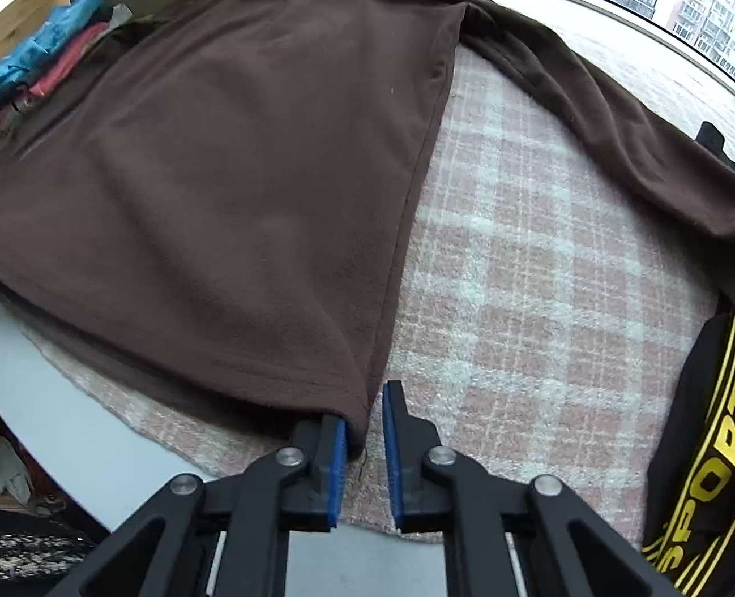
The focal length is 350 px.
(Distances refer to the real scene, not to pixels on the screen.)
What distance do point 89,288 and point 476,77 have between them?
11.72 inches

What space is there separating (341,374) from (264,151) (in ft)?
0.41

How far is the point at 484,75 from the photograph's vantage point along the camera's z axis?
220 millimetres

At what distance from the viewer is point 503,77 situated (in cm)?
21.8

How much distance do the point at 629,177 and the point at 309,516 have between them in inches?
9.25

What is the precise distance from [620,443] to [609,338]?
0.169ft

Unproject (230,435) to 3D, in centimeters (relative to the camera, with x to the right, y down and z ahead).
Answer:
(-5.8, 5.8, 13.1)

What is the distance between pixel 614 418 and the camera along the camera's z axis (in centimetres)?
12.5

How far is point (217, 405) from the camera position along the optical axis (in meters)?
0.14

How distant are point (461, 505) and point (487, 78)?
27.3 cm

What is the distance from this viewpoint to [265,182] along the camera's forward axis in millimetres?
165

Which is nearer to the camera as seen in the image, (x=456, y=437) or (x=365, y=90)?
(x=456, y=437)

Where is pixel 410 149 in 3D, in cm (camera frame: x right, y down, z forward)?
(2.3, -8.0, 17.5)

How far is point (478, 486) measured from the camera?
0.218ft

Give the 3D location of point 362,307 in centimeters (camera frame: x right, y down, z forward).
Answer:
(-0.2, 0.4, 14.4)

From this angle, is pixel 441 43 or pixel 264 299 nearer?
pixel 264 299

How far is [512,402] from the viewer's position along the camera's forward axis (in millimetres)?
132

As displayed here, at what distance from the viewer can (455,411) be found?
133 mm

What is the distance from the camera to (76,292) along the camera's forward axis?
0.482 feet

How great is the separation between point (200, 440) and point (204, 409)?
1.4cm
